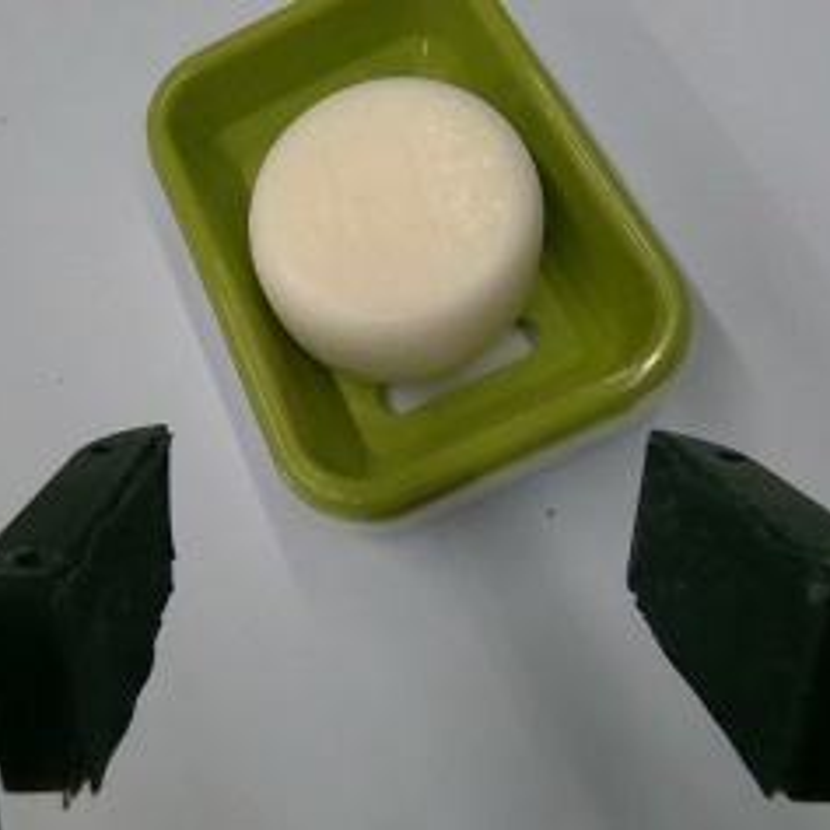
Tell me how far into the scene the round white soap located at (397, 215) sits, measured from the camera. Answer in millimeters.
approximately 159 mm

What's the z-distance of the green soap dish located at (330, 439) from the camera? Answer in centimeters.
approximately 17.5 cm

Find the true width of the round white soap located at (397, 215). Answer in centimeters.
approximately 6.2 cm

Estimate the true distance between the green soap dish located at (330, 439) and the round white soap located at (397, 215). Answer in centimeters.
approximately 5.2 cm

